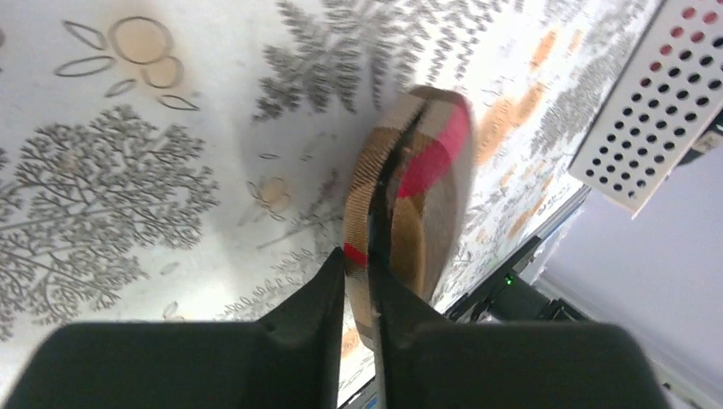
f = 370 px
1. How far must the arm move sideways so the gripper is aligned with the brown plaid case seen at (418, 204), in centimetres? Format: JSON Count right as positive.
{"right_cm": 2.1}
